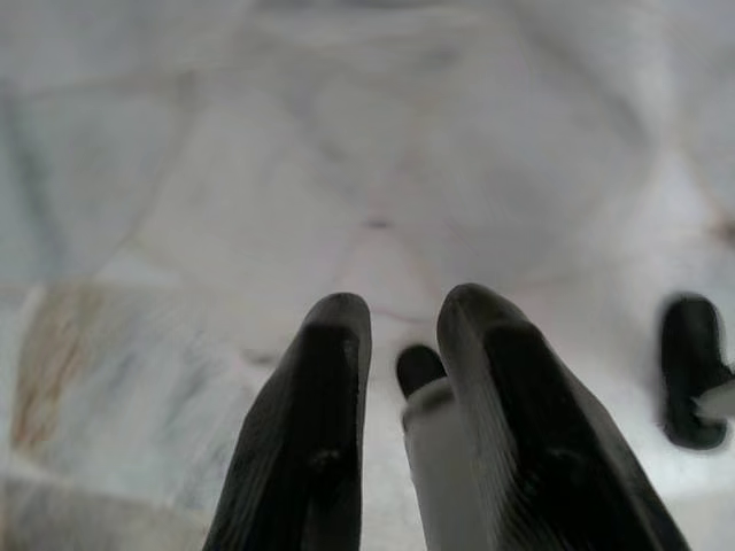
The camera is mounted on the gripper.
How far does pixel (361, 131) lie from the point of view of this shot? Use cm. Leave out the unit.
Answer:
75.2
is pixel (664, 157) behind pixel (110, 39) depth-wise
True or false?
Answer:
false
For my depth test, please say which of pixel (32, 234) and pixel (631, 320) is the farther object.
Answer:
pixel (32, 234)
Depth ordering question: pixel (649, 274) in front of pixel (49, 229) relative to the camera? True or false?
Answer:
true
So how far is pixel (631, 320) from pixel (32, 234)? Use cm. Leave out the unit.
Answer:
97.0
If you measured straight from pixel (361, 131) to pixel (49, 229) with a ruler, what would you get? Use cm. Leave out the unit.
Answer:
57.0
